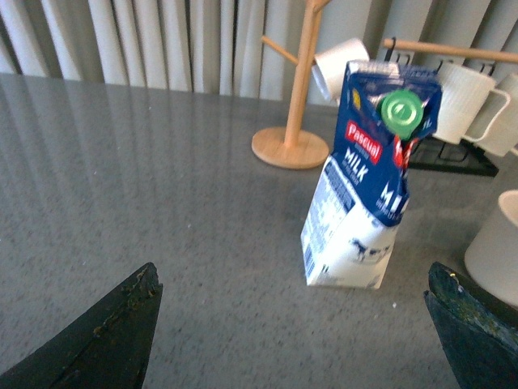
**Question:** How far are you from the wooden stand at x=290, y=147? Measure from the fingertips. In millimeters, please.
**Answer:** 432 mm

**Question:** How far are you from the small white cup at x=328, y=72? Measure from the fingertips. In millimeters, please.
**Answer:** 389 mm

